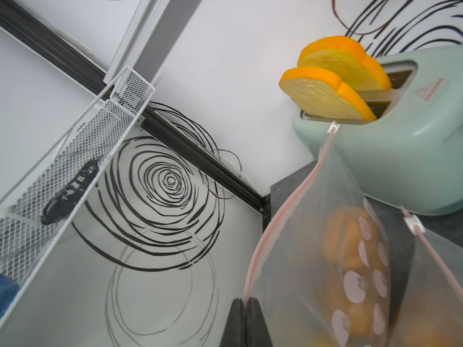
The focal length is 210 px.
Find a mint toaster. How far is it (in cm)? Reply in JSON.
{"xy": [423, 157], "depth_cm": 20.6}
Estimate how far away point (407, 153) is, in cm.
20.8
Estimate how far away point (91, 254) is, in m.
0.28
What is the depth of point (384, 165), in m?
0.24
